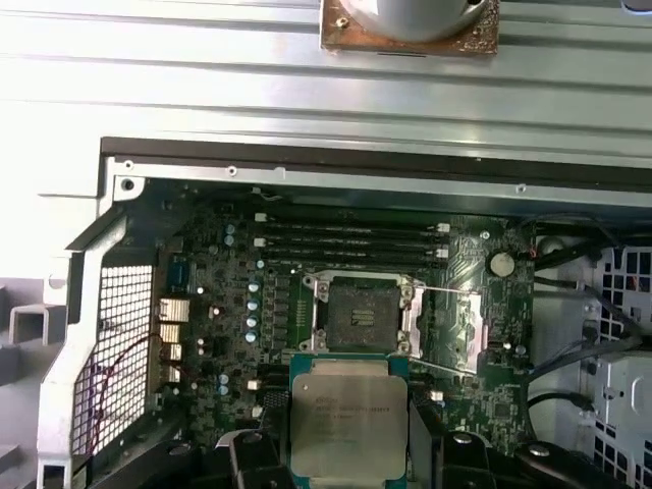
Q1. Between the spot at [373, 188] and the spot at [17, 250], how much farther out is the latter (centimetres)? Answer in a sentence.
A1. It's 17.0 centimeters farther away.

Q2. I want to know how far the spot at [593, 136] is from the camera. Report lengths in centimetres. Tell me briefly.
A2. 36.5 centimeters, roughly.

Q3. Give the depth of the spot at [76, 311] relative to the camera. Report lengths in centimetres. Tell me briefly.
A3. 20.7 centimeters or so.

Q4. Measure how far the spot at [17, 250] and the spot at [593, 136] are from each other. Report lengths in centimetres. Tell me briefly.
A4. Close to 53.3 centimeters.

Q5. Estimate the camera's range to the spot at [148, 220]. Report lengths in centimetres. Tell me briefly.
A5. About 24.1 centimeters from the camera.

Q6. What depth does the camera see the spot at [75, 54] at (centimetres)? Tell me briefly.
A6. Approximately 36.6 centimeters.

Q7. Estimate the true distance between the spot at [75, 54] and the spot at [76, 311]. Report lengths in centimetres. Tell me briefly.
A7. 28.2 centimeters

